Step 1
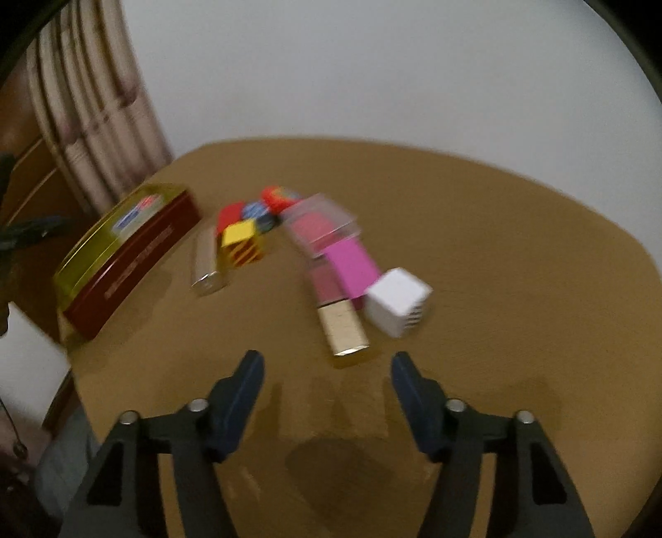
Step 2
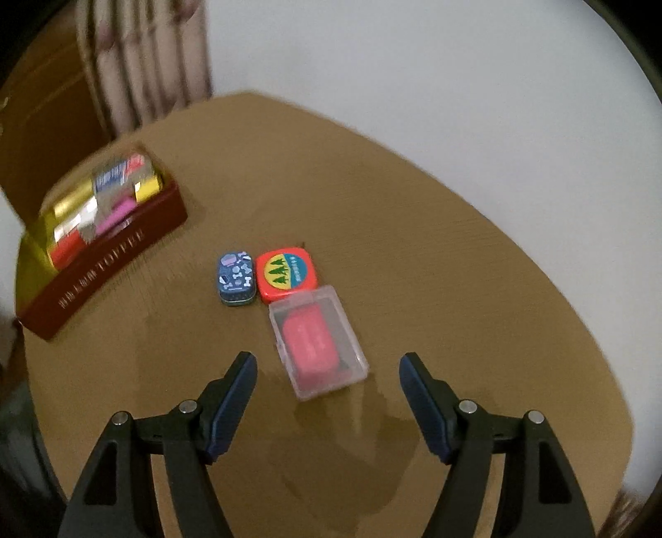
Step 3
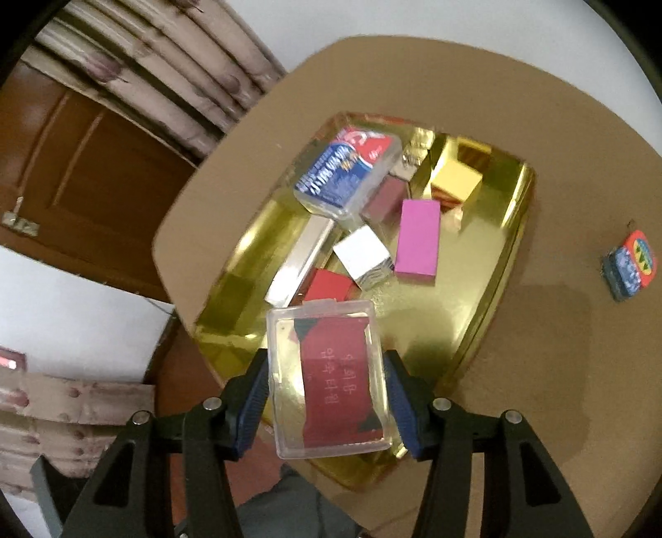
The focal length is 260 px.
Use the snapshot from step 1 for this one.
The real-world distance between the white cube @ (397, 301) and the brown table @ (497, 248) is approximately 138 mm.
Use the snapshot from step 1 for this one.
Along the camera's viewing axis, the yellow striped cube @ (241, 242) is 223 mm out.
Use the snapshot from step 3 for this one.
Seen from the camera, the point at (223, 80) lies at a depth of 586 mm.
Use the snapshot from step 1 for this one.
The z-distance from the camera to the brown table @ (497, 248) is 208 mm.
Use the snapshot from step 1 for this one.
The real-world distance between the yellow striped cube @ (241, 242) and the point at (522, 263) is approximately 269 mm.
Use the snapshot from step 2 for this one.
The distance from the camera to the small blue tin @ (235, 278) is 186 mm.
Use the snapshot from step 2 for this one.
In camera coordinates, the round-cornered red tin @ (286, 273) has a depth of 195 mm.
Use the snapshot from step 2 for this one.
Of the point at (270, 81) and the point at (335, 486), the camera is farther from the point at (270, 81).
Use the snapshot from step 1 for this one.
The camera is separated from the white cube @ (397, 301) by 157 mm.
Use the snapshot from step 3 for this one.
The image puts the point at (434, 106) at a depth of 232 mm.
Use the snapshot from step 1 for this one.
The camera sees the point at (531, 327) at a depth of 153 mm.
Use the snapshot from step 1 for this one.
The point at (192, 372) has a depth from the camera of 163 mm.
